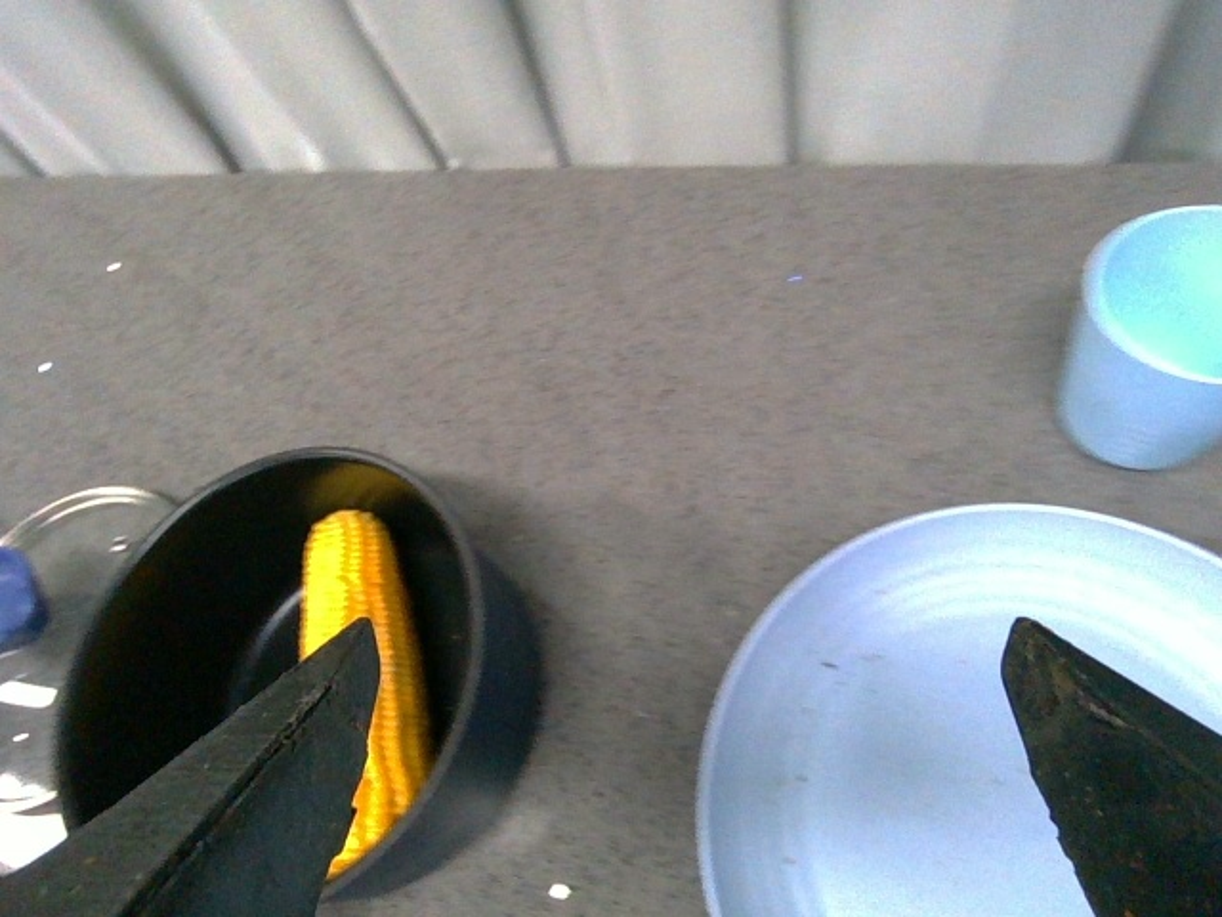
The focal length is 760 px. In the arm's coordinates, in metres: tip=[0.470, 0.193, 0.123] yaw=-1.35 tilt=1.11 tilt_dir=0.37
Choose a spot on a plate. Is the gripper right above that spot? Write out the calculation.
Plate: pixel (867, 788)
Spot straight below the gripper: (788, 835)
Offset right in the image ≈ 0.030 m
Offset up in the image ≈ 0.016 m
Image right, in the arm's axes = (cos(yaw), sin(yaw)) = (cos(-1.35), sin(-1.35)) = (0.219, -0.976)
Image up, in the arm's axes = (-sin(yaw), cos(yaw)) = (0.976, 0.219)
Move = offset right * image right + offset up * image up = 0.030 * (0.219, -0.976) + 0.016 * (0.976, 0.219) = (0.022, -0.026) m
Goal = tip + move = (0.470, 0.193) + (0.022, -0.026) = (0.492, 0.167) m
Length of the move = sqrt(0.022^2 + (-0.026)^2) = 0.034 m
Lined up (within 0.02 m)? 0.034 >= 0.02, so no
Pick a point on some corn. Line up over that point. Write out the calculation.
Corn: pixel (354, 581)
Spot straight below the gripper: (788, 835)
Offset right in the image ≈ -0.169 m
Offset up in the image ≈ 0.096 m
Image right, in the arm's axes = (cos(yaw), sin(yaw)) = (cos(-1.35), sin(-1.35)) = (0.219, -0.976)
Image up, in the arm's axes = (-sin(yaw), cos(yaw)) = (0.976, 0.219)
Move = offset right * image right + offset up * image up = -0.169 * (0.219, -0.976) + 0.096 * (0.976, 0.219) = (0.057, 0.186) m
Goal = tip + move = (0.470, 0.193) + (0.057, 0.186) = (0.527, 0.379) m
Length of the move = sqrt(0.057^2 + 0.186^2) = 0.195 m
Already lined up (within 0.02 m)? 0.195 >= 0.02, so no
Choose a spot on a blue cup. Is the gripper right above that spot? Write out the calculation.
Blue cup: pixel (1138, 405)
Spot straight below the gripper: (788, 835)
Offset right in the image ≈ 0.141 m
Offset up in the image ≈ 0.131 m
Image right, in the arm's axes = (cos(yaw), sin(yaw)) = (cos(-1.35), sin(-1.35)) = (0.219, -0.976)
Image up, in the arm's axes = (-sin(yaw), cos(yaw)) = (0.976, 0.219)
Move = offset right * image right + offset up * image up = 0.141 * (0.219, -0.976) + 0.131 * (0.976, 0.219) = (0.159, -0.109) m
Goal = tip + move = (0.470, 0.193) + (0.159, -0.109) = (0.629, 0.084) m
Length of the move = sqrt(0.159^2 + (-0.109)^2) = 0.193 m
Lined up (within 0.02 m)? 0.193 >= 0.02, so no
